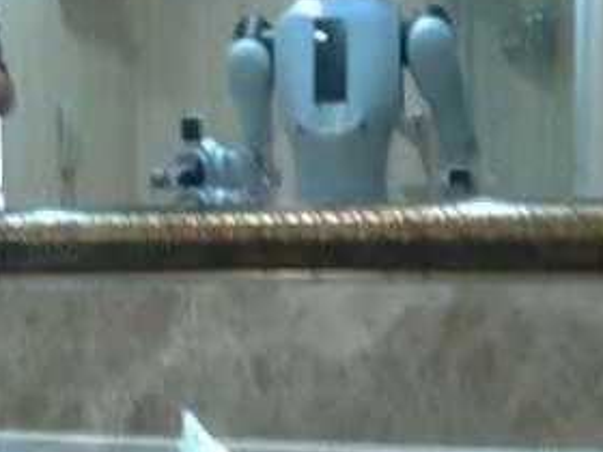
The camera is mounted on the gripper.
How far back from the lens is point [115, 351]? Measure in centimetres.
73.0
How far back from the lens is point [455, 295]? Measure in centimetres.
65.2
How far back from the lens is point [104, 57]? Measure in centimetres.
262.0
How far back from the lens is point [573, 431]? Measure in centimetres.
61.7
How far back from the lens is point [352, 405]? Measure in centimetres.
67.6
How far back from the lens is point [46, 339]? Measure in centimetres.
74.6
